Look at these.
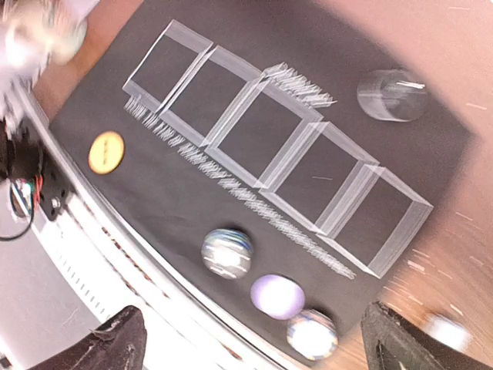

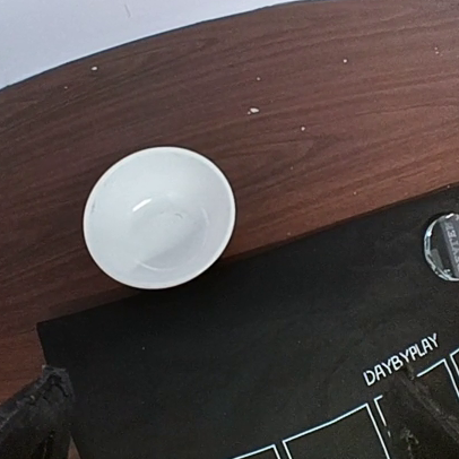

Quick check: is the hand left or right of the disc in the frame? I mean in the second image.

left

